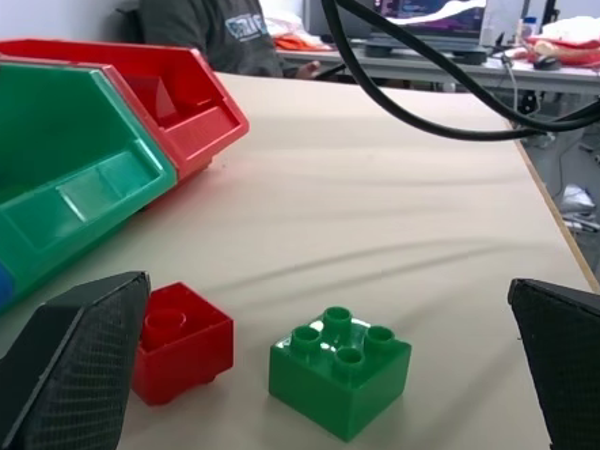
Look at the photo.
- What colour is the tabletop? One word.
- Beige
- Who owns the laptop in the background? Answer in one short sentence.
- I can't tell who owns it from the photo.
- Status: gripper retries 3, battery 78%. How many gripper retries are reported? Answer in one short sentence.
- The status reports 3 gripper retries.
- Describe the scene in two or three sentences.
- Two toy bricks, one red and one green, sit on a pale table between the dark jaws of a gripper. A green bin and a red bin stand to the left, and black cables hang across the upper right. Behind the table, a person in a dark top is near another desk with a screen on it.
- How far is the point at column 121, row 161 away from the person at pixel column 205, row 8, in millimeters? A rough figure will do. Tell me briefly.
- 1021 millimeters or so.
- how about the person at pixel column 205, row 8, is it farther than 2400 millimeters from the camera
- no
